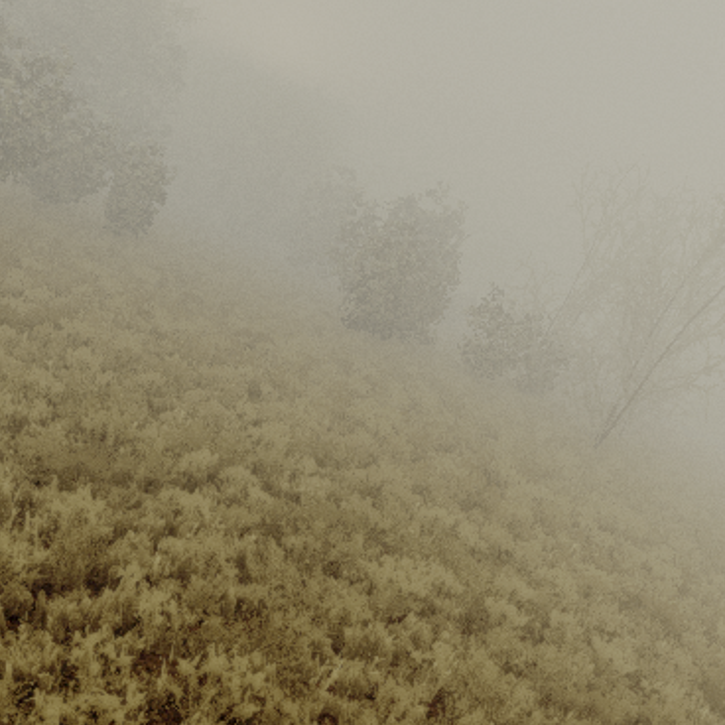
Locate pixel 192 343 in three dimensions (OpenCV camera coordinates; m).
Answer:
(-3.67, -0.33, 13.95)

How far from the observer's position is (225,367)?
13.0 metres

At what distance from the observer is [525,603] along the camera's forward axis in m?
7.86

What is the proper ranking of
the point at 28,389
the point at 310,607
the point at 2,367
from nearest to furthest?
the point at 310,607, the point at 28,389, the point at 2,367

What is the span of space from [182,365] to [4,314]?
3.00 metres

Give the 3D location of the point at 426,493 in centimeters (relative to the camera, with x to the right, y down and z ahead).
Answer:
(109, 223, 1036)

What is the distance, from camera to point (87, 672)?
4.55 m

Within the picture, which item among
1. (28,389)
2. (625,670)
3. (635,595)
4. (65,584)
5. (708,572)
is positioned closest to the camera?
(65,584)

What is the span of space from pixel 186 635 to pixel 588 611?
5.69m

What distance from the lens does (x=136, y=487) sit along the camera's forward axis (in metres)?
7.67

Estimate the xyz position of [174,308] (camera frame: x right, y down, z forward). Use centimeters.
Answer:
(-483, -131, 1672)

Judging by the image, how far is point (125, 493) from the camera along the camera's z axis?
732cm

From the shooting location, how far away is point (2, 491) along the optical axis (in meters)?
6.19

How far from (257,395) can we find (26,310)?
4593 millimetres

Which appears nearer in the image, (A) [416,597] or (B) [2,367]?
(A) [416,597]

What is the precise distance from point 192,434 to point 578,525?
26.5 ft

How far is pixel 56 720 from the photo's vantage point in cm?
355

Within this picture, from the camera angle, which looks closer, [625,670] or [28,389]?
[625,670]

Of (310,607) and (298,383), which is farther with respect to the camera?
(298,383)

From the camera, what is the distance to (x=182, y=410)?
975 cm

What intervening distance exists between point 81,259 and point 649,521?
17035 mm

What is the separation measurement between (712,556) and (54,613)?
1365cm
